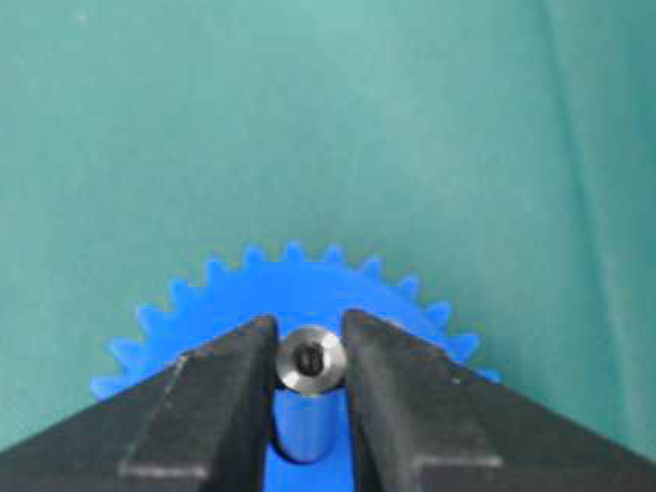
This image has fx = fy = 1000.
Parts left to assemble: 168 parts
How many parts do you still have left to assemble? 168 parts
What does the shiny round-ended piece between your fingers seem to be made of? It seems to be made of metal.
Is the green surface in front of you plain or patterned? Plain
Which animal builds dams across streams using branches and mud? A beaver
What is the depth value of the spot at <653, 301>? 0.249 m.
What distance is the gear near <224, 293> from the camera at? 0.198 m.
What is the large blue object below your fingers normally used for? It is a gear, normally used to pass turning motion to another gear.
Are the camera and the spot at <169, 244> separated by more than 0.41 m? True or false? False.
